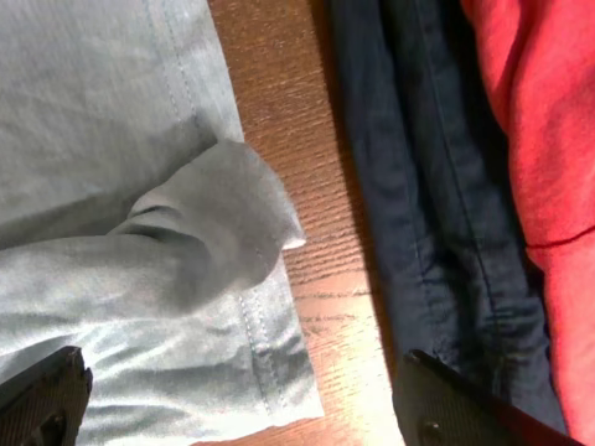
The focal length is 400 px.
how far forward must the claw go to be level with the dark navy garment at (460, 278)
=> 6.0 cm
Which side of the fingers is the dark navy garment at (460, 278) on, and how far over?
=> 8.4 cm right
